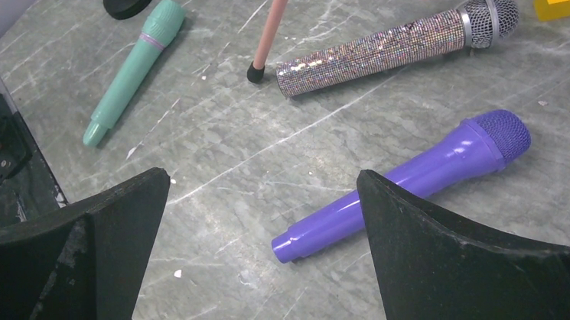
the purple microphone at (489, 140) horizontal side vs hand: Right.
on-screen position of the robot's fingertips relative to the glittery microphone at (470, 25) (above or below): Below.
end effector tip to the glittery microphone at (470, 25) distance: 265 millimeters.
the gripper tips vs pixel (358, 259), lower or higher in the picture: Higher.
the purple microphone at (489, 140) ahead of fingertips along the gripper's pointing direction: 80 millimeters.
